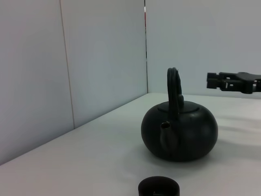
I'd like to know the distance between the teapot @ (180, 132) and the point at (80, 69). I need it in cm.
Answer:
Approximately 34.8 centimetres.
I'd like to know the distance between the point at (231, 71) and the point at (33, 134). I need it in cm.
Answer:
Approximately 62.8 centimetres.
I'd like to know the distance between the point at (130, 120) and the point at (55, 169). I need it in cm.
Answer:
Approximately 27.9 centimetres.
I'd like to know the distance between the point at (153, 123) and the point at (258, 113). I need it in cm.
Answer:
Approximately 38.1 centimetres.
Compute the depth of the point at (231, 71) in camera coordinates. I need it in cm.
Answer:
Estimated at 81.3 centimetres.
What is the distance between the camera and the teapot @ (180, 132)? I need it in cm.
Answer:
Maybe 39.2 centimetres.
